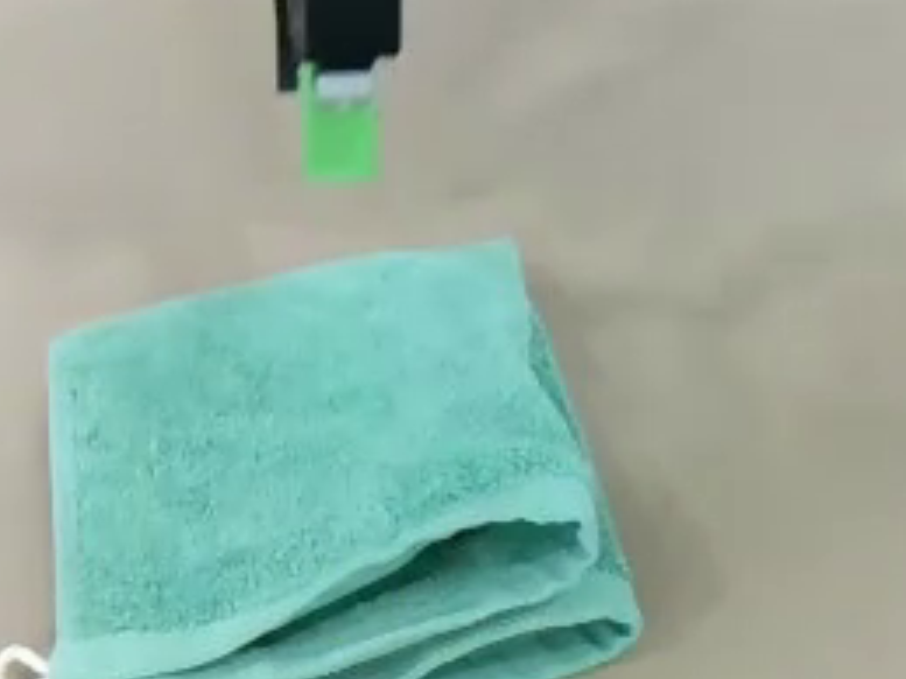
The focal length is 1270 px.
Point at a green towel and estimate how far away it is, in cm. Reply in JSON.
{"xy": [330, 512], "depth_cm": 39.7}
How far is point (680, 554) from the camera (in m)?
0.414
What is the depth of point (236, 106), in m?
0.559
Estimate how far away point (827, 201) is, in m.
0.509
